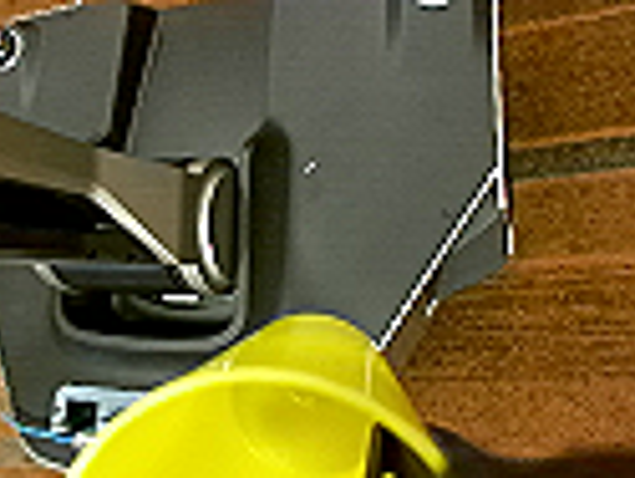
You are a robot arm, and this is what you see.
point 53,338 depth (from camera):
0.508 metres
point 292,216 depth (from camera):
0.434 metres
point 398,38 depth (from camera):
0.446 metres
point 622,114 depth (from camera):
0.620 metres
point 408,333 depth (from camera):
0.429 metres
point 393,73 depth (from camera):
0.441 metres
estimated depth of point 251,109:
0.514 metres
real distance point 53,338 to point 398,38:
0.477 metres
